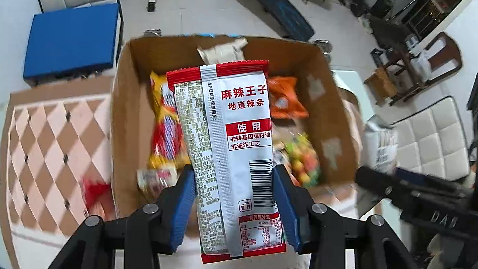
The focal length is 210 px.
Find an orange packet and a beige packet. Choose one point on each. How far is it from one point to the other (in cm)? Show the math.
Orange packet: at (285, 99), depth ~ 34.9 cm
Beige packet: at (222, 51), depth ~ 29.6 cm
Gap across the image ~ 12.7 cm
Depth gap = 34.9 - 29.6 = 5.3 cm
Total distance = sqrt(gap across the image**2 + depth gap**2) = sqrt(12.7**2 + 5.3**2) = 13.8 cm
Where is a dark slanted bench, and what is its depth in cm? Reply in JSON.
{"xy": [275, 2], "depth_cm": 146.3}
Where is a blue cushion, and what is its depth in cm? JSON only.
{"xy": [72, 46], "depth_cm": 58.0}
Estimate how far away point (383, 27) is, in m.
2.064
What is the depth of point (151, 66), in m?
0.334
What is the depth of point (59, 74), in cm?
57.1
